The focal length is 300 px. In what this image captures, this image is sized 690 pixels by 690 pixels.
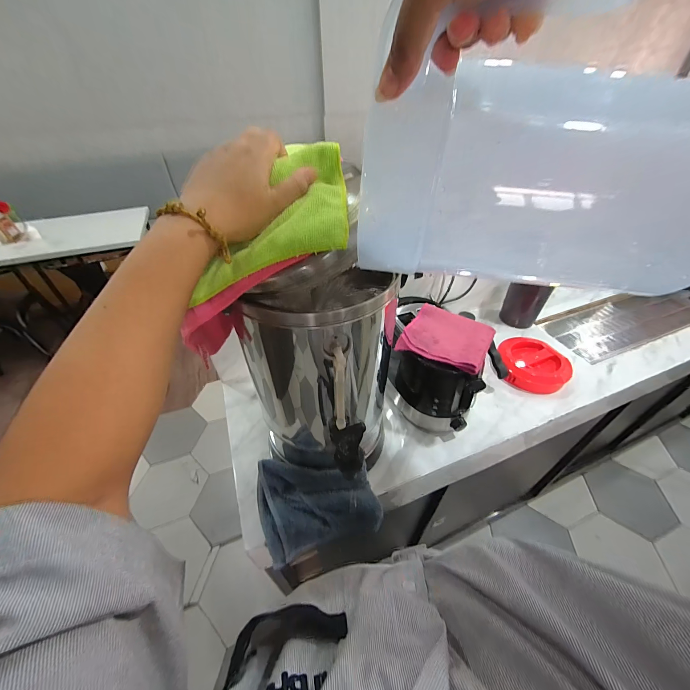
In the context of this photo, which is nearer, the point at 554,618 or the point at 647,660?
the point at 647,660

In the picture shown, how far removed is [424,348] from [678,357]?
26.72 inches

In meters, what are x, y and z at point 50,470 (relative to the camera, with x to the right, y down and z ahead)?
(-0.179, 0.076, 0.181)

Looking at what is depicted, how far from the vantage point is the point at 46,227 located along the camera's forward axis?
6.076 ft

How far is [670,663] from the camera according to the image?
142mm

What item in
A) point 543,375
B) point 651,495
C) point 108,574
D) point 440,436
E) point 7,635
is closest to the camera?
point 7,635

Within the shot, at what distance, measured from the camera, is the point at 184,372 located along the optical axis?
197.4 cm

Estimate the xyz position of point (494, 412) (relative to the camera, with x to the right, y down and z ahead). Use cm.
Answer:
(31.9, 14.4, 63.6)

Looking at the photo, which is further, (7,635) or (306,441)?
(306,441)

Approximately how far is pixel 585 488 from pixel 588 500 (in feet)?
0.165

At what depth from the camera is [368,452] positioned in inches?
20.70

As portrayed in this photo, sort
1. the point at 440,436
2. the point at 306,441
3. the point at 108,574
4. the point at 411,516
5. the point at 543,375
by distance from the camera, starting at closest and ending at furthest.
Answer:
the point at 108,574, the point at 306,441, the point at 440,436, the point at 543,375, the point at 411,516

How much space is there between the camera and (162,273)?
0.219 meters

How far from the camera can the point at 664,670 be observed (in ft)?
0.467

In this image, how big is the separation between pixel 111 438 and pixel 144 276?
11.4cm

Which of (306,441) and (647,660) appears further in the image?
(306,441)

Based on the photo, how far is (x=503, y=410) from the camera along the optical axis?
0.640 m

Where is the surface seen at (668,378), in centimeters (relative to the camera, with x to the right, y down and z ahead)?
(77.1, 8.0, 70.9)

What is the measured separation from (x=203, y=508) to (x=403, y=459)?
1.251 meters

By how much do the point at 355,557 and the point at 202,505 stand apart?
0.847 metres

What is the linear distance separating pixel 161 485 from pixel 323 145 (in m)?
1.698

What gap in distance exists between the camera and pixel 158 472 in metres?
1.505

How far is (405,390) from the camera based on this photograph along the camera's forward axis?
24.28 inches
